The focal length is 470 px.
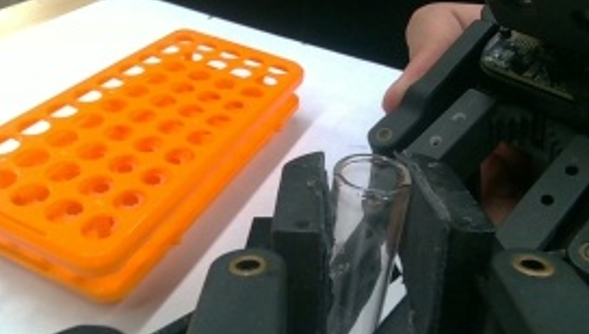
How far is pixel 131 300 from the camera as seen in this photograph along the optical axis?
0.26 meters

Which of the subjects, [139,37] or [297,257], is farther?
[139,37]

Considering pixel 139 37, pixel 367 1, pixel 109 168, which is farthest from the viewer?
pixel 367 1

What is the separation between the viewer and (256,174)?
1.147ft

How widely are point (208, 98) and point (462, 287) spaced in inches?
11.37

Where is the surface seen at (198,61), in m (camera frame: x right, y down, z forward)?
(-0.076, -0.083, 0.376)

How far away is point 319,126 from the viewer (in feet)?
1.33

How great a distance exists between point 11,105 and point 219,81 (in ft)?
0.57

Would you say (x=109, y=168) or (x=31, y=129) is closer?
(x=109, y=168)

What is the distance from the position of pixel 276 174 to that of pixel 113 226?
14.2 cm

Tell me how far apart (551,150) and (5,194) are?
0.813ft

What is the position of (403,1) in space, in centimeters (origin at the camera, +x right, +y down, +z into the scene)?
(24.4, -36.8, 104.7)

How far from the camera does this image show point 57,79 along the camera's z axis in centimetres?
42.5

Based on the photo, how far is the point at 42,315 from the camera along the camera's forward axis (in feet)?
0.80

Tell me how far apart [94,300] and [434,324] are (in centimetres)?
22.3

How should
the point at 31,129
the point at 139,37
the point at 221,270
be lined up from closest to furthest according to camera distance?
the point at 221,270, the point at 31,129, the point at 139,37

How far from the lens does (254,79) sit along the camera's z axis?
0.36m

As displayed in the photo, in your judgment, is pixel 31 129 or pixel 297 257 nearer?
pixel 297 257

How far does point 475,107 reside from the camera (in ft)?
0.44

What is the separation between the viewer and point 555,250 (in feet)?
0.34

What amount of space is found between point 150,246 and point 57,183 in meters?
0.06

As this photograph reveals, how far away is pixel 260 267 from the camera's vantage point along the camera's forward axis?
7.3cm

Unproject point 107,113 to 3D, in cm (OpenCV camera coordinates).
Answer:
(-12.0, -3.4, 30.8)
